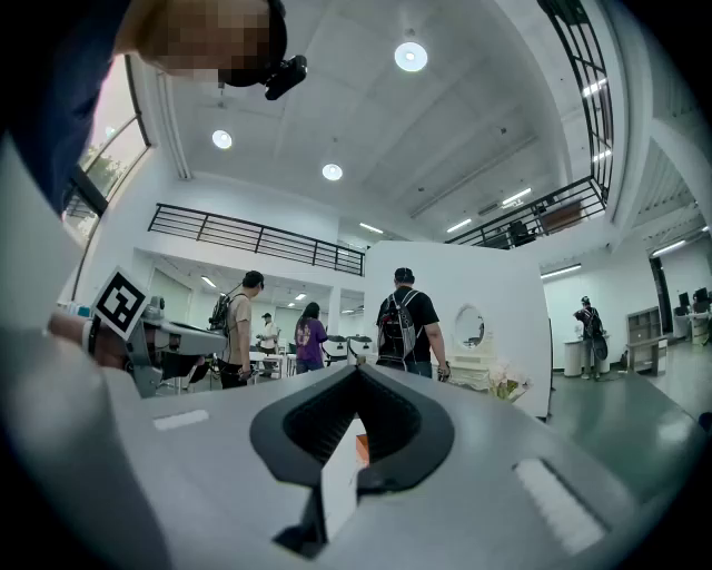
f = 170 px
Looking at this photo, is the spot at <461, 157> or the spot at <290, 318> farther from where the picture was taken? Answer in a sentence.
Of the spot at <461, 157> and the spot at <290, 318>, the one with the larger depth is the spot at <290, 318>.
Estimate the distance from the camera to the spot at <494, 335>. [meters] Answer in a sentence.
The scene depth at the spot at <494, 335> is 1.76 m.
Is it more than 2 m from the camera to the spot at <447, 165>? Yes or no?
Yes.
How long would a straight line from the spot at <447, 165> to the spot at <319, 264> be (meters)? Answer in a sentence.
From the spot at <447, 165> to the spot at <319, 264> it is 4.89 m.
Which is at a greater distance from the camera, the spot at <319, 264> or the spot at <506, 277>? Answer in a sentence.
Of the spot at <319, 264> and the spot at <506, 277>, the one sitting further away is the spot at <319, 264>.
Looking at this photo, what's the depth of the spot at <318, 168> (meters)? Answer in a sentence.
Relative to the camera, the spot at <318, 168> sits at a depth of 4.66 m.
